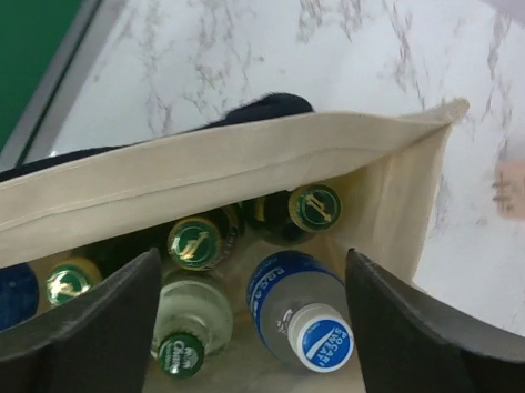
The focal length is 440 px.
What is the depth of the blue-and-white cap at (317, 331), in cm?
21.7
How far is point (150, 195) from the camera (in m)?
0.189
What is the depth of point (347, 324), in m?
0.235
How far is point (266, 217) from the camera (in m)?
0.301
